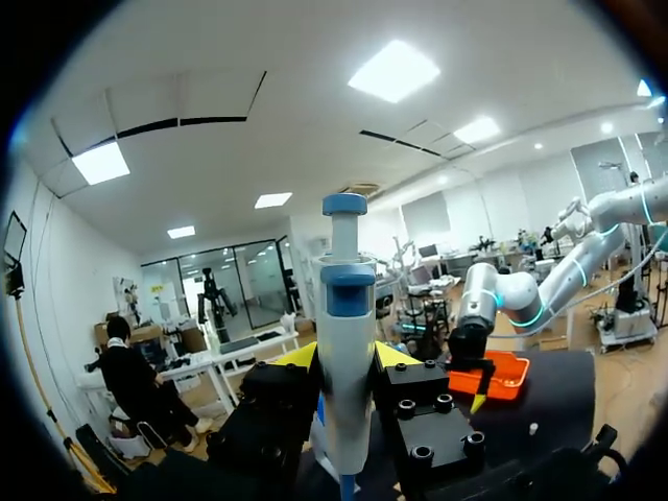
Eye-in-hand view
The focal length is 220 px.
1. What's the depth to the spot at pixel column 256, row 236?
585.4 cm
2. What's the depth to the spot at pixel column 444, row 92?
152.3 cm
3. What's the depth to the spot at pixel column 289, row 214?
502.5 cm
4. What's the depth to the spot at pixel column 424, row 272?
251.9 cm
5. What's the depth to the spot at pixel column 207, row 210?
323.6 cm
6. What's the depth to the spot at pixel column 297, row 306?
599.1 cm
